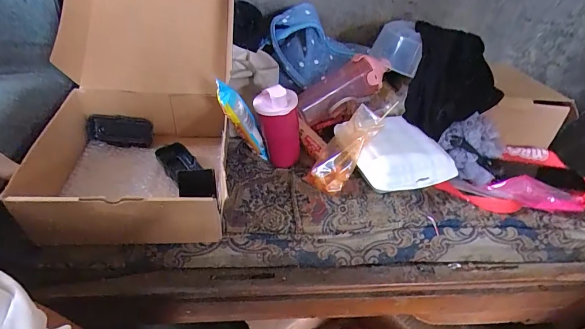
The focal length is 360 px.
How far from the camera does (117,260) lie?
537mm

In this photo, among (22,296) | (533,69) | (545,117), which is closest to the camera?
(22,296)

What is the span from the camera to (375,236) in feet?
1.863

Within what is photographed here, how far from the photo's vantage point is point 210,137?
696 millimetres

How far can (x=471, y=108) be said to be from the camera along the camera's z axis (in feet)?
2.260

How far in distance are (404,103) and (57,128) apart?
25.61 inches

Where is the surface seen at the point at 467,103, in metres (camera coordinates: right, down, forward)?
(0.340, -0.119, 0.690)

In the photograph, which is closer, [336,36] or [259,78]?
[259,78]

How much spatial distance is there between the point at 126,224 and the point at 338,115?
45.9 cm

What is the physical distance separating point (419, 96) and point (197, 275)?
0.542m

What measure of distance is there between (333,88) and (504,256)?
1.473 ft

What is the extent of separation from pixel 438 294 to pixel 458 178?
0.727 feet

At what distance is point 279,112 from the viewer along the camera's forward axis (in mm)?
597

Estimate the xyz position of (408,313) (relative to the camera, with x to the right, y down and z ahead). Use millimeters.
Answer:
(196, 251, 602)

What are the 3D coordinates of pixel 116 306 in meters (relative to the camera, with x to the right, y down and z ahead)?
(-0.256, 0.207, 0.518)

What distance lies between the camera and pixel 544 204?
61.8 cm

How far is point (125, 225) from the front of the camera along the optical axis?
0.477 metres

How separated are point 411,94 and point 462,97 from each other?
0.326 ft

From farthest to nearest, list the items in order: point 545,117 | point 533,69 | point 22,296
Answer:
point 533,69, point 545,117, point 22,296

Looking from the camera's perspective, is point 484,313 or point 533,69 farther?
point 533,69

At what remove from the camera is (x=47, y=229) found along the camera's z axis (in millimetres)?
477

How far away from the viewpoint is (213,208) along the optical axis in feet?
1.534

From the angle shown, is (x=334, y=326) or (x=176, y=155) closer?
(x=176, y=155)
